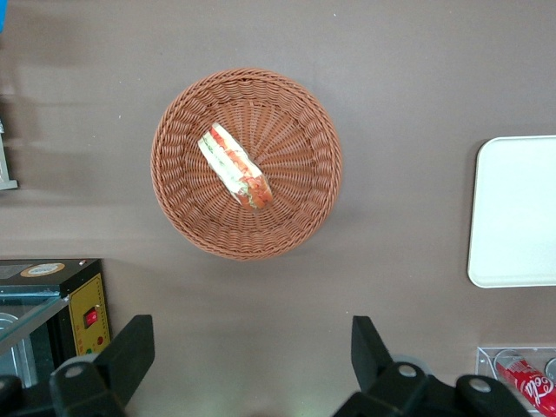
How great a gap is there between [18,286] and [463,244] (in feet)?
2.358

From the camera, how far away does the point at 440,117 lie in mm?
551

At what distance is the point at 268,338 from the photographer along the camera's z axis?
2.096ft

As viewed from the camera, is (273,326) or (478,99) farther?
(273,326)

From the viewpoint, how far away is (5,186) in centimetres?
56.1

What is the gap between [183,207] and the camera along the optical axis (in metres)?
0.553

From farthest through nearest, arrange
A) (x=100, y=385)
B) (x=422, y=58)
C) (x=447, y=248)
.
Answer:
(x=447, y=248) → (x=422, y=58) → (x=100, y=385)

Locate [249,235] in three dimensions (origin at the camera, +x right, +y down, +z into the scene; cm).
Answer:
(-5.2, 3.9, 57.4)

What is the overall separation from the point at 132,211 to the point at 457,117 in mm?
572

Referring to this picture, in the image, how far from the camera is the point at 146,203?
0.586m

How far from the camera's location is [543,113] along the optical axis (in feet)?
1.796

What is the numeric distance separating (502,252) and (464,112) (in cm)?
25.7

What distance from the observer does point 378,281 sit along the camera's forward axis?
2.010ft

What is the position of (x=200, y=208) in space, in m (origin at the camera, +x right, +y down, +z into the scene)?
(-0.136, -0.007, 0.573)

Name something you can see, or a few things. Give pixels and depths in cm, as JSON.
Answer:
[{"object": "sandwich", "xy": [235, 164], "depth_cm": 46.6}, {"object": "cream tray", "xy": [517, 209], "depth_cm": 57.9}, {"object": "round reddish-brown wicker basket", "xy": [305, 209], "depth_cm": 55.8}]

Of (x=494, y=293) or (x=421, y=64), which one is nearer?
(x=421, y=64)

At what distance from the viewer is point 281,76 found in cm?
49.0

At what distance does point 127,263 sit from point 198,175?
214 millimetres
